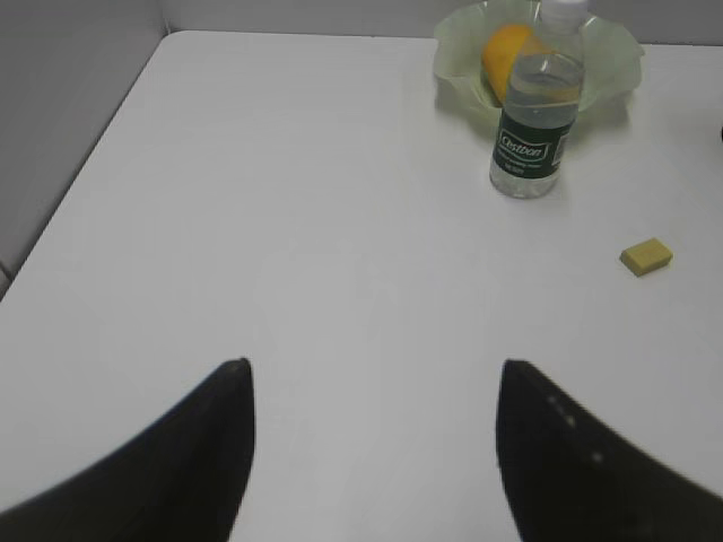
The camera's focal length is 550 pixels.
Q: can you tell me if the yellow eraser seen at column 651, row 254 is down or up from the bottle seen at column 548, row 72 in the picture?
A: down
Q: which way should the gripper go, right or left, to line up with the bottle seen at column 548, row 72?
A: right
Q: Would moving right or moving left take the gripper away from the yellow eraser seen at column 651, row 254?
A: left
